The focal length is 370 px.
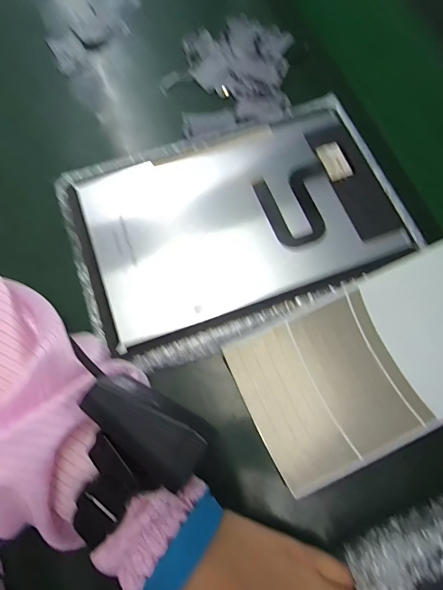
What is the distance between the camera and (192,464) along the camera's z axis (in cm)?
18.3

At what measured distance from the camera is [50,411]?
7.32 inches

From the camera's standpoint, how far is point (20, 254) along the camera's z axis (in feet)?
1.056

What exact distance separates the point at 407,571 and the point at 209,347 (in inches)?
6.76

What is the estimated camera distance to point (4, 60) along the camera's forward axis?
386mm

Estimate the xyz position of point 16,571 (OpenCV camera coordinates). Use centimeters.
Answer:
(-13.0, 17.6, 23.7)

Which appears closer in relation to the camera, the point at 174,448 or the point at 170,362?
the point at 174,448

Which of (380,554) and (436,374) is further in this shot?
(436,374)

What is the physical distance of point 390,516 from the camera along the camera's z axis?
24.3cm

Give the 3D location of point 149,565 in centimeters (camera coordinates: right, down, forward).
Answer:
(-3.6, 13.5, 18.6)

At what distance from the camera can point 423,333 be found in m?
0.355

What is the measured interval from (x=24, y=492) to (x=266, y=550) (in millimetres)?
133

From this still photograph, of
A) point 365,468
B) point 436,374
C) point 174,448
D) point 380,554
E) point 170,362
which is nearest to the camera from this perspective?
point 174,448

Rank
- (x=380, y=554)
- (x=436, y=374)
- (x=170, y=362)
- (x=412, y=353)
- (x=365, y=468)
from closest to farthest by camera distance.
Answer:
1. (x=380, y=554)
2. (x=365, y=468)
3. (x=170, y=362)
4. (x=436, y=374)
5. (x=412, y=353)

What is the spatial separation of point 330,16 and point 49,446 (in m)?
0.527

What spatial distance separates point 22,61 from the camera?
1.272ft

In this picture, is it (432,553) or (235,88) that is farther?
(235,88)

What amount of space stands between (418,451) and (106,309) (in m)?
0.246

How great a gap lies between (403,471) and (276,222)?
8.06 inches

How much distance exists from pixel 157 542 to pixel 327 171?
11.43 inches

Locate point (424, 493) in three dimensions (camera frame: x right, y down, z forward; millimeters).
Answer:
(138, 136, 255)

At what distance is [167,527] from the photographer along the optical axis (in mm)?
196

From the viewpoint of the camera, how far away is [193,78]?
37.3 centimetres
